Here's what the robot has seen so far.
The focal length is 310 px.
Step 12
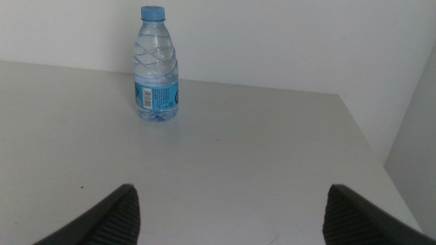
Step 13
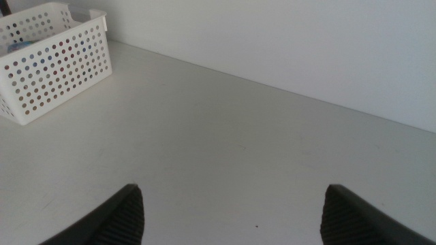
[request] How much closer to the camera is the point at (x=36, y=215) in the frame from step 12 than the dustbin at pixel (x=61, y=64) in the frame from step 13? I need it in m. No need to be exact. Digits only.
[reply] 0.31
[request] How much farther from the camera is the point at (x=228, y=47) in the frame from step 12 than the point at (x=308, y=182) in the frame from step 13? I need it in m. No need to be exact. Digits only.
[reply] 0.13
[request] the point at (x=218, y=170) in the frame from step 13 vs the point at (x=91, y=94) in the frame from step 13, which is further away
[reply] point at (x=91, y=94) in the frame from step 13
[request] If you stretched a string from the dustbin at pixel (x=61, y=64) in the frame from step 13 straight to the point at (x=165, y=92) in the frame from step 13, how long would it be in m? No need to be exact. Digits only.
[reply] 0.22
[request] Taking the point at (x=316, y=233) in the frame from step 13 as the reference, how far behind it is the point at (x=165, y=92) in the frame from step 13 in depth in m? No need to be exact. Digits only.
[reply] 0.29
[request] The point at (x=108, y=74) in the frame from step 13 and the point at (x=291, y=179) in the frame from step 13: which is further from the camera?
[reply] point at (x=108, y=74) in the frame from step 13
